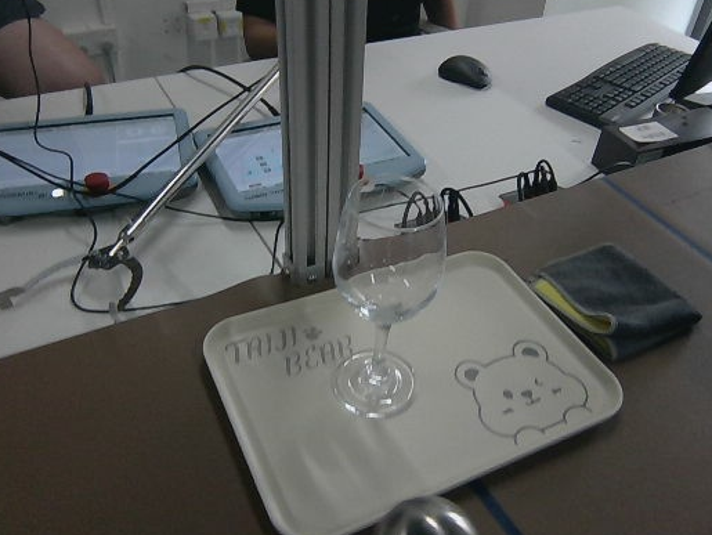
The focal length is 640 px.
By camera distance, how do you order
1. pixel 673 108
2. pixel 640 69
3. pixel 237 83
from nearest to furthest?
1. pixel 673 108
2. pixel 237 83
3. pixel 640 69

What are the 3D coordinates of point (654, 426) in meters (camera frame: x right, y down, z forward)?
(0.245, 0.131, 0.523)

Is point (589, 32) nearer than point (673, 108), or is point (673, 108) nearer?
point (673, 108)

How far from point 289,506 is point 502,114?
2.834 ft

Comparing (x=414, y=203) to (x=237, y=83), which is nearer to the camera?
(x=414, y=203)

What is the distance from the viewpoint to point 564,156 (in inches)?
40.53

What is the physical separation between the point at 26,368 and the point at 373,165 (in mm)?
543

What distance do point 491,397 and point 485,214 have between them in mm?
258

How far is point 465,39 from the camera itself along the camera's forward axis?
1393 mm

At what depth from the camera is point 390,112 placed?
3.644ft

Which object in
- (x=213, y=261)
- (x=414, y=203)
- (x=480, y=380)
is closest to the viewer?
(x=414, y=203)

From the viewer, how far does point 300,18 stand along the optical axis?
17.85 inches

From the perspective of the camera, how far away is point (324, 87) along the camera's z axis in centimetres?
49.3

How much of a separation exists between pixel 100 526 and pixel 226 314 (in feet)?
0.670

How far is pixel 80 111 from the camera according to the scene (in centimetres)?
103.4

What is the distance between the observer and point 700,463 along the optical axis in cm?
49.8

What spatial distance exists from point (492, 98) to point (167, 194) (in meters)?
0.651

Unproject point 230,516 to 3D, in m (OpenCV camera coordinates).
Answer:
(-0.087, 0.172, 0.453)

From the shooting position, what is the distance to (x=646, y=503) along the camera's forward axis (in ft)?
1.548

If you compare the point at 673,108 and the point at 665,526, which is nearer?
the point at 665,526

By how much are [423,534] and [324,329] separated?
0.427 metres

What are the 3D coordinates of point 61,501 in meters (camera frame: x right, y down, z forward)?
(-0.203, 0.161, 0.456)

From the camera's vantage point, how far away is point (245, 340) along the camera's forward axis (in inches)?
22.31
